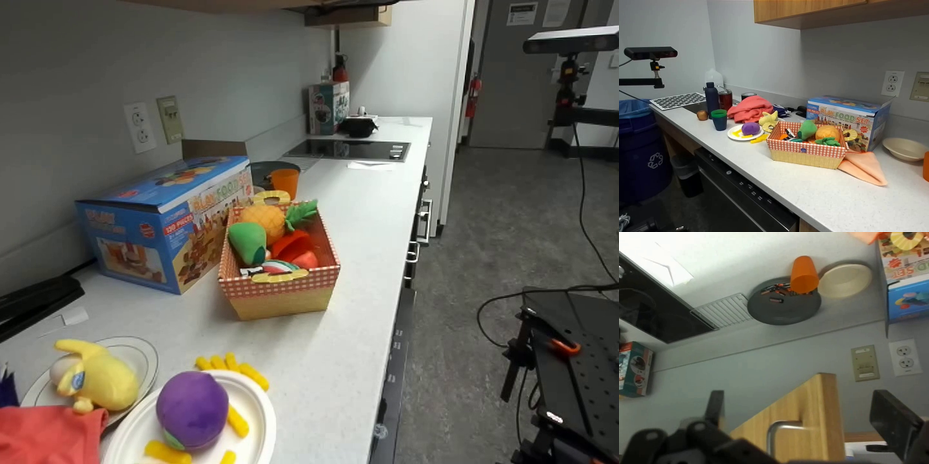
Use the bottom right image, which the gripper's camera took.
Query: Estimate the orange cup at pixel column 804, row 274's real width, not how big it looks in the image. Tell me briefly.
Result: Around 74 millimetres across.
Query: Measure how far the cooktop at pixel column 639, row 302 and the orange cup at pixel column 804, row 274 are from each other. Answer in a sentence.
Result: I get 604 millimetres.
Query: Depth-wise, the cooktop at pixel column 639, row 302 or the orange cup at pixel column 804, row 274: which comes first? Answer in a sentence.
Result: It looks like the orange cup is nearer.
